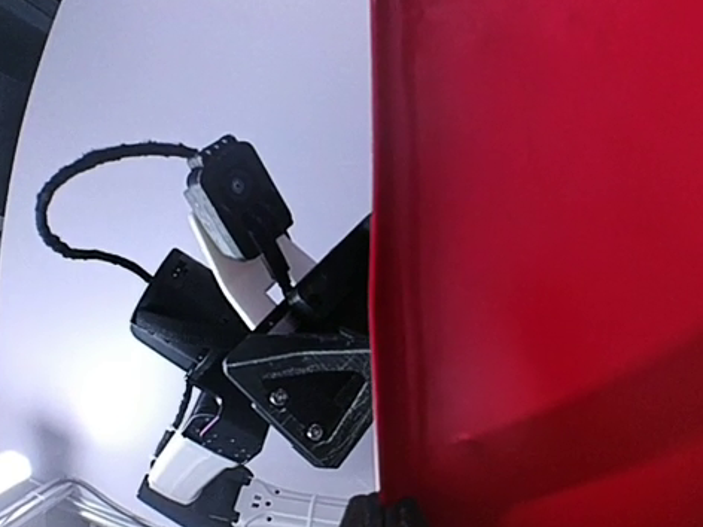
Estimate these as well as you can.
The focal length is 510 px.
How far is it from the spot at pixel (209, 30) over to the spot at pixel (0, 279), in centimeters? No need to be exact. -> About 58 centimeters
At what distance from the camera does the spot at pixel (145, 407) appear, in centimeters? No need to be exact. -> About 75 centimeters
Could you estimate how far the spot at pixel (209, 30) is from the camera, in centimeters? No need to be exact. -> About 73 centimeters
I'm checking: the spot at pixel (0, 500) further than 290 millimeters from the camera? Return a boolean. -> True
